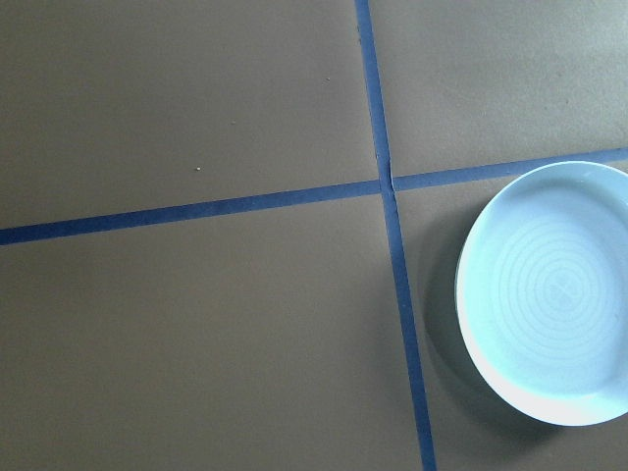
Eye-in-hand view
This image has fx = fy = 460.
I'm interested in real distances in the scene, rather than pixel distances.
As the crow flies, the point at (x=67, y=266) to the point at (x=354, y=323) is 0.194 metres.
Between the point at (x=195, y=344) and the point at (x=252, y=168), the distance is 0.125 metres.
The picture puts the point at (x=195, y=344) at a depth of 0.308 metres.
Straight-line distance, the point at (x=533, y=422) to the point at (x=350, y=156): 0.236 metres.
